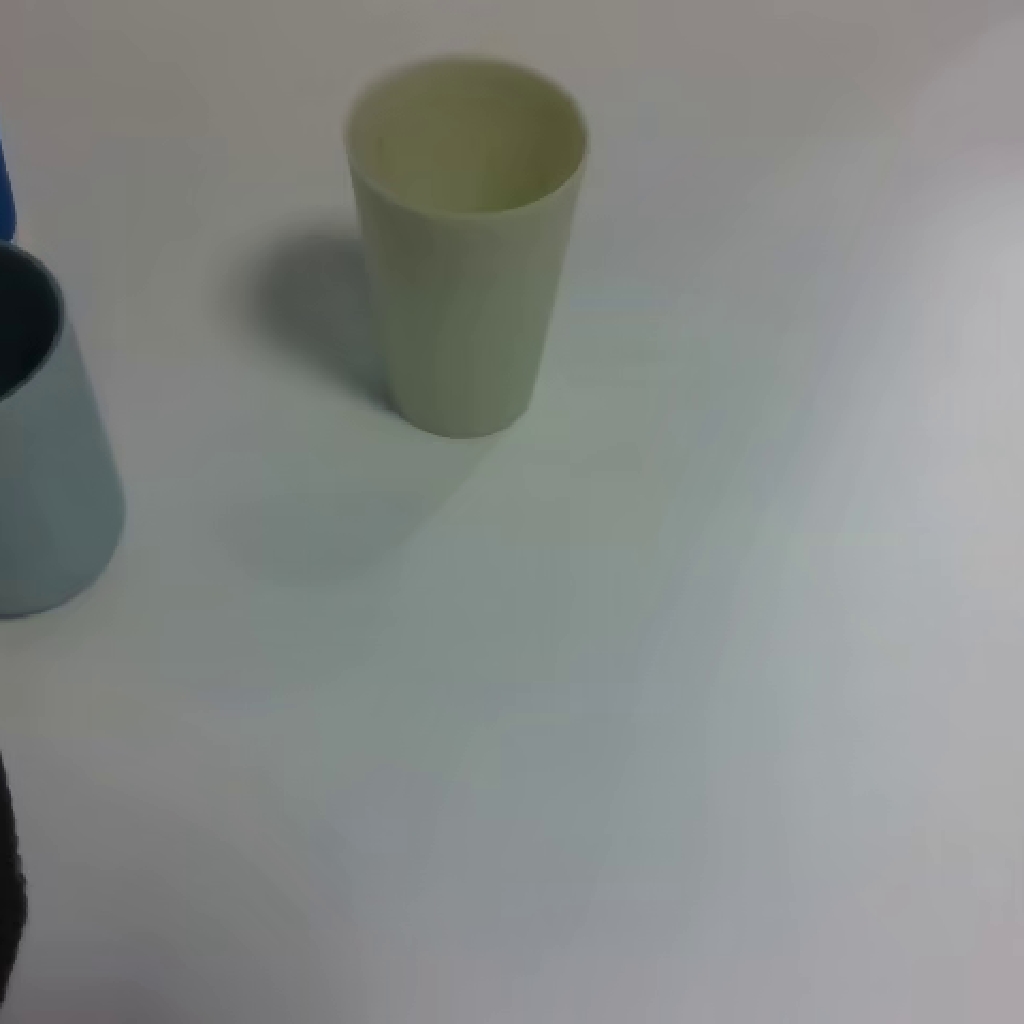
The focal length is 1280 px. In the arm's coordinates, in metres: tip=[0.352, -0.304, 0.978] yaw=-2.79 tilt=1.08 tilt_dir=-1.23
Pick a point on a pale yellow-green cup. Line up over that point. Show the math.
Pale yellow-green cup: pixel (466, 246)
Spot straight below the gripper: below the image
Gap right in the image ≈ -0.009 m
Gap up in the image ≈ 0.234 m
Image right, in the arm's axes = (cos(yaw), sin(yaw)) = (cos(-2.79), sin(-2.79)) = (-0.939, -0.344)
Image up, in the arm's axes = (-sin(yaw), cos(yaw)) = (0.344, -0.939)
Move = gap right × image right + gap up × image up = -0.009 × (-0.939, -0.344) + 0.234 × (0.344, -0.939) = (0.089, -0.217) m
Target = tip + move = (0.352, -0.304) + (0.089, -0.217) = (0.441, -0.521) m
Distance to move = √(0.089² + (-0.217)²) = 0.235 m
Lined up to begin with (within 0.02 m)? 0.235 ≥ 0.02, so no
